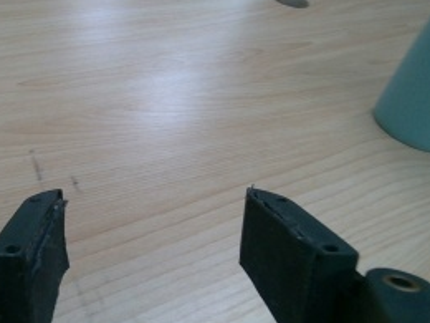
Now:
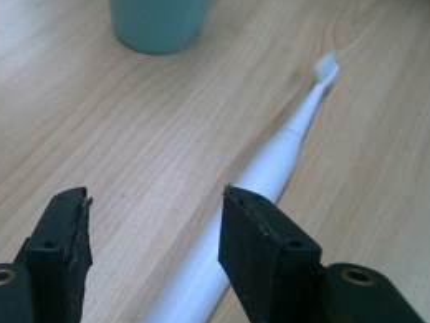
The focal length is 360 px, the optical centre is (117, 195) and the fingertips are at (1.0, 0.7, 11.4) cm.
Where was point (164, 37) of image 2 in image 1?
[428, 135]
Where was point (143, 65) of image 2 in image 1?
[398, 149]
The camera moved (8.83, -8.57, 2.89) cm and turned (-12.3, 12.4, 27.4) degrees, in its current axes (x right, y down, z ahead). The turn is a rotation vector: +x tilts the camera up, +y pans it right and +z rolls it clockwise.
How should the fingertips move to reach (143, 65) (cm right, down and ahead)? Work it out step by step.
Same point in image 1: (398, 149)
Lens distortion: small
Corrected for the turn = (398, 149) rotated by (12.3, -12.4, -27.4) degrees = (243, -24)
Disparity in x = 243 - 143 = 100 px
Pixels from centre = 243 - 117 = 126 px
Depth = (focal length * move right - pixels from centre * move ahead) / disparity = (360 * 8.83 - 126 * 2.89) / 100 = (3178.8 - 364.14) / 100 = 2814.66 / 100 = 28.1 cm
Right of the camera = (x - centre x) * depth / focal length = (143 - 117) * 28.1 / 360 = 2.0 cm
Down from the camera = (y - centre y) * depth / focal length = (65 - 195) * 28.1 / 360 = -10.1 cm
From the fingertips = (right, down, depth) - fingertips = (2.0, -10.1, 28.1) - (1.0, 0.7, 11.4) = (1.0, -10.8, 16.7) cm
Would the fingertips close on that exact spot? no
